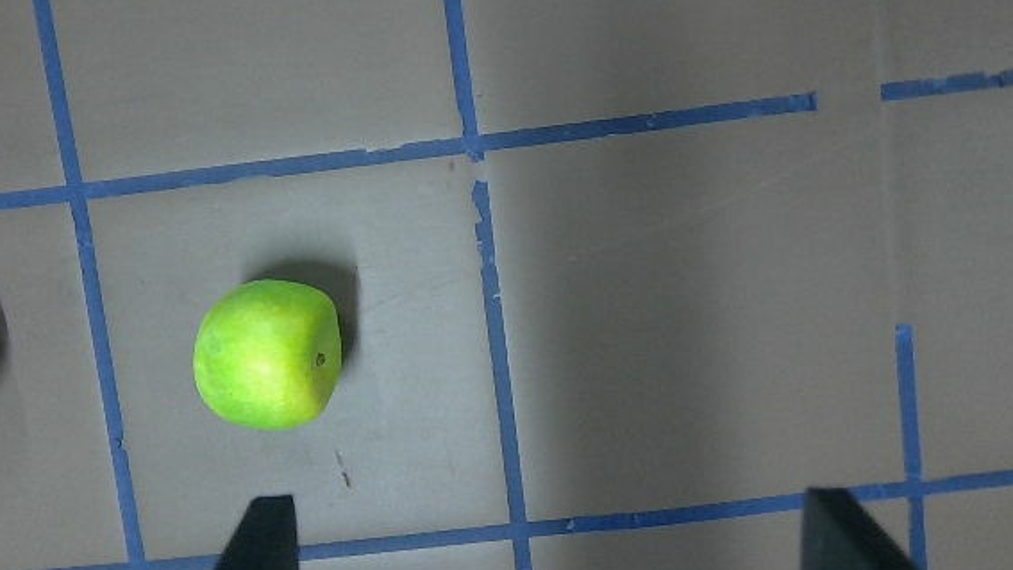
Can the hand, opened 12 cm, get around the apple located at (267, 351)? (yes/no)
Yes.

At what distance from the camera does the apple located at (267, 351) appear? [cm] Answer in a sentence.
Its depth is about 42.7 cm.

